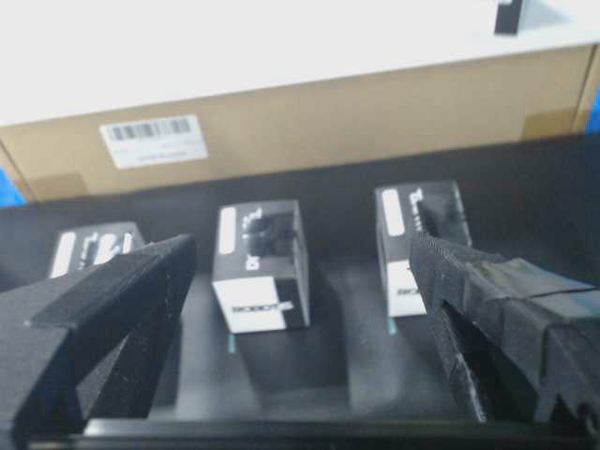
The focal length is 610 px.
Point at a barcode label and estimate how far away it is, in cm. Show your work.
Position in the image: (155, 141)
Edges: (106, 147), (204, 136)
Span in the image = √((204 − 106)² + (147 − 136)²) = 99 px
Real span ≈ 7.2 cm
Depth = focal length × real span ÷ span in the image = 610 × 7.2 ÷ 99 = 44.4 cm
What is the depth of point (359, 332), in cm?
36.6
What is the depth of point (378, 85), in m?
0.413
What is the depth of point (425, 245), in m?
0.153
